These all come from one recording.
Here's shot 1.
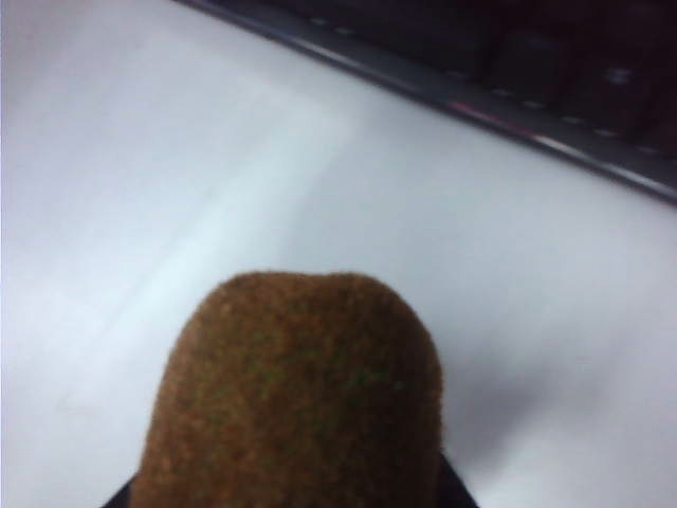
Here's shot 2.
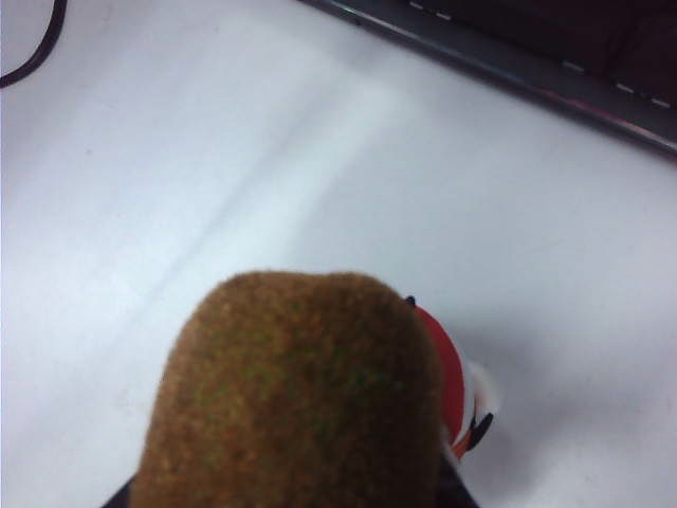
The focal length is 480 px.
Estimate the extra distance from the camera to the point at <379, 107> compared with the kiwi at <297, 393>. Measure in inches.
4.5 inches.

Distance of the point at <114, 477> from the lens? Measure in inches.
7.4 inches.

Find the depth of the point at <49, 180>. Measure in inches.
8.3 inches.

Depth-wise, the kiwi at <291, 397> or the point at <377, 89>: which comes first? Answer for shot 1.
The kiwi at <291, 397>.

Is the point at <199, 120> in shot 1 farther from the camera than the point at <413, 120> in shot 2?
Yes.

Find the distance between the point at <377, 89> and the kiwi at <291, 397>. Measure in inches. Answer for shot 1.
6.0 inches.

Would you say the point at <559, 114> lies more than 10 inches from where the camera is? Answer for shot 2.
No.

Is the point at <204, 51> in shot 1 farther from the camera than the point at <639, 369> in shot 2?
Yes.

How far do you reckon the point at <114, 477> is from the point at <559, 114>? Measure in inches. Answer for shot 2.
8.3 inches.

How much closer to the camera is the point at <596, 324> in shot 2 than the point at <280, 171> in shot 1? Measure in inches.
1.5 inches.

